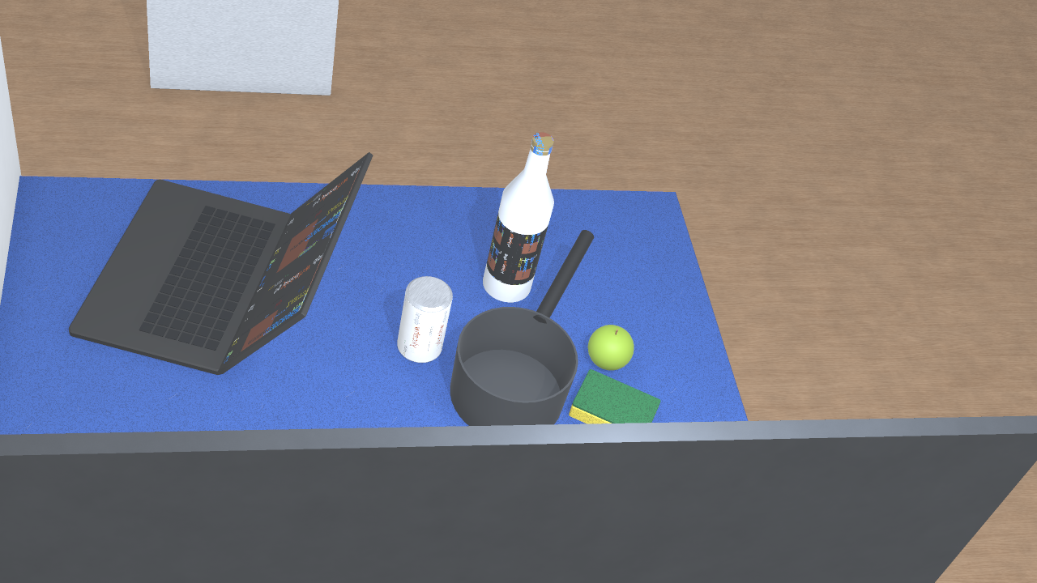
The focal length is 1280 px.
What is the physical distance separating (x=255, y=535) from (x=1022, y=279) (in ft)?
8.800

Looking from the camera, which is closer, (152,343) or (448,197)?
(152,343)

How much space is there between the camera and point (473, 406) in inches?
69.54

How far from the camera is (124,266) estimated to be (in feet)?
6.127

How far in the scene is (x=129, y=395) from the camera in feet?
5.697

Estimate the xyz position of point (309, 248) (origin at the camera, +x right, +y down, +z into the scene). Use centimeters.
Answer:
(-29.2, -6.1, 180.0)

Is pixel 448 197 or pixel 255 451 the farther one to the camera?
pixel 448 197

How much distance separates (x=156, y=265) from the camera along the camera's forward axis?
1.879m

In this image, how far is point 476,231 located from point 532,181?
0.884 ft

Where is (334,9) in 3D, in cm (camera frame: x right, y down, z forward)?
(-44.8, -68.6, 312.2)

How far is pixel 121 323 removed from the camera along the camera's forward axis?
1799 millimetres

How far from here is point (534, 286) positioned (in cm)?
200.1

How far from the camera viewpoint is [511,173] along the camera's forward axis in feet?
10.666

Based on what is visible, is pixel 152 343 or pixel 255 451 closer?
pixel 255 451

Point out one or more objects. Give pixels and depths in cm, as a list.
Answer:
- pot (518, 359): 189.1 cm
- bottle (521, 227): 184.8 cm

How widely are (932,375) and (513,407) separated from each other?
1640 millimetres

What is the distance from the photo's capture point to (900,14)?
159.78 inches

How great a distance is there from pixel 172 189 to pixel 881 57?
255.8 cm
